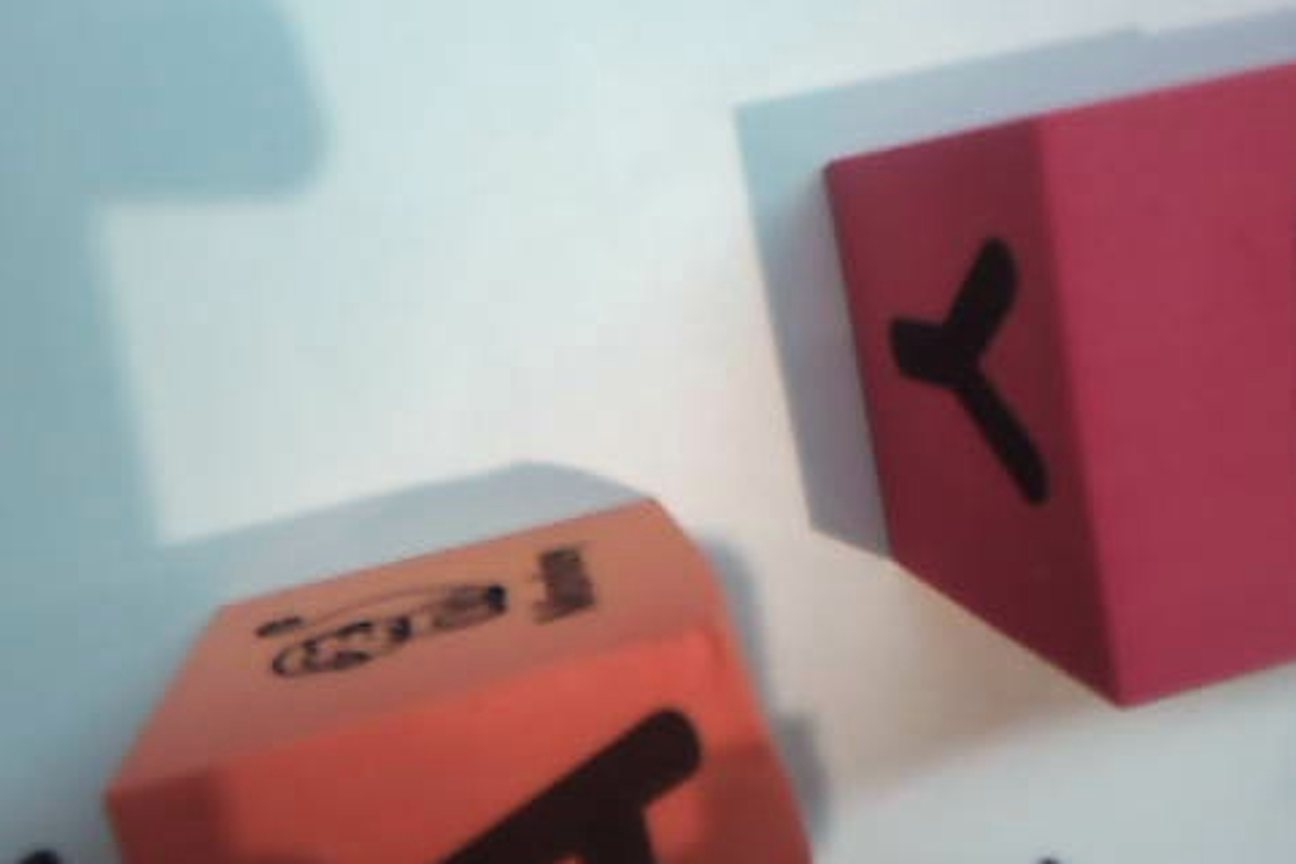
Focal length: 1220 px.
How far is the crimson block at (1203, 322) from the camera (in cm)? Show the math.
Actual size ≈ 4.8 cm
Edge pixels: (1158, 93), (1272, 663)
Size in the image = √((1272 - 1158)² + (663 - 93)²) = 581 px
Distance from the camera = focal length × actual size / size in the image = 1220 × 4.8 / 581 = 10.1 cm
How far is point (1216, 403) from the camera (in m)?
0.10
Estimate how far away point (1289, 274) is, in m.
0.10
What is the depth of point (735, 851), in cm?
9.6
